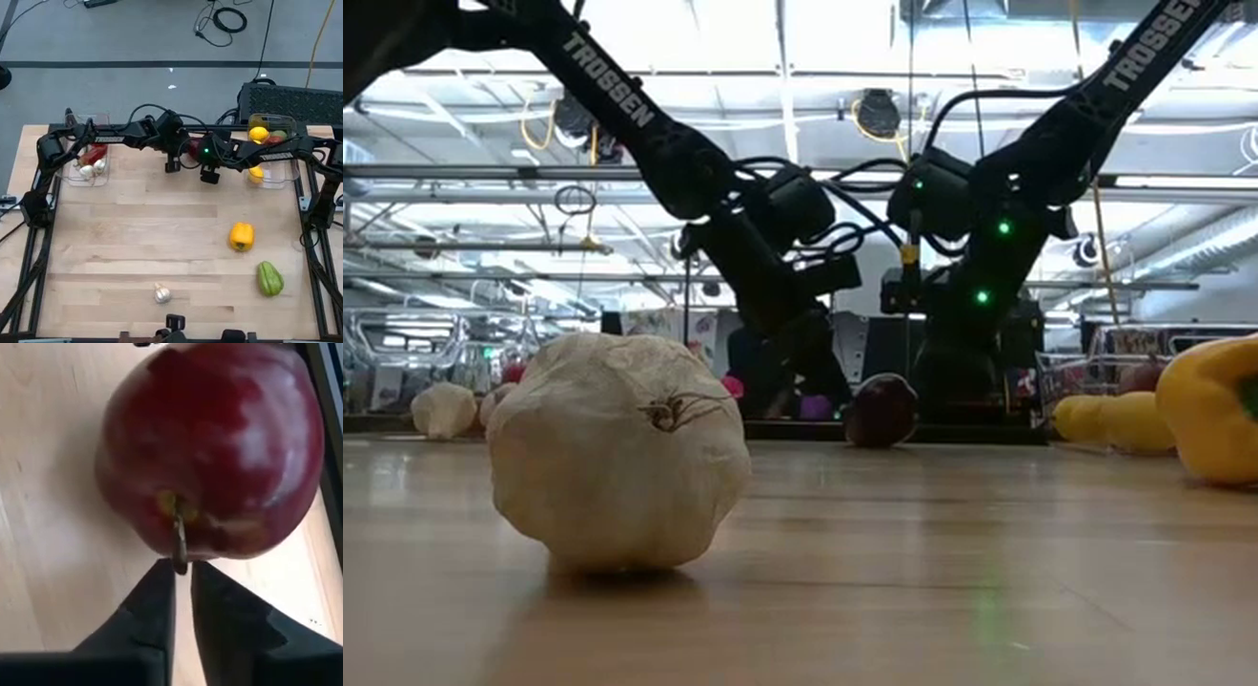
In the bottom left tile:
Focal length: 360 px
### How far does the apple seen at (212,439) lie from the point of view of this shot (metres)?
Around 0.092 metres

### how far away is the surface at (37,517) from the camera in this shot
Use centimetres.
Around 12.6 centimetres

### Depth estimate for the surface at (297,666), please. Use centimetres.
Around 4.9 centimetres

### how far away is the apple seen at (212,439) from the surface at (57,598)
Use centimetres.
Around 7.8 centimetres

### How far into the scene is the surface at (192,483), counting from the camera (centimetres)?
Around 9.7 centimetres

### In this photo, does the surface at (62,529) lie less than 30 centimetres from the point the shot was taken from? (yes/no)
Yes

